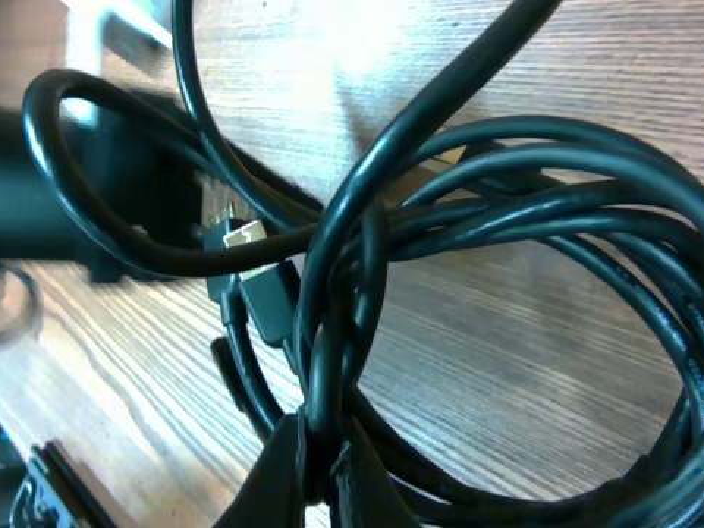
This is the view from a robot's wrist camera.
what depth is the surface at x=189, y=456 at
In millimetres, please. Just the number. 334
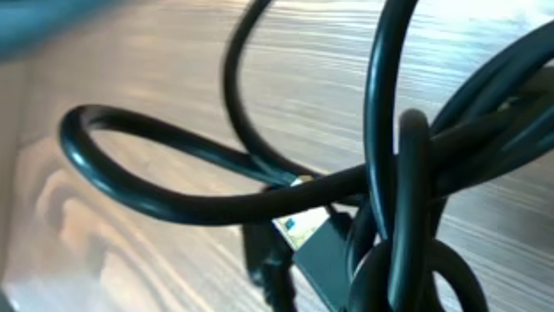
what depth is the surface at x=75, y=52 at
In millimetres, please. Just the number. 677
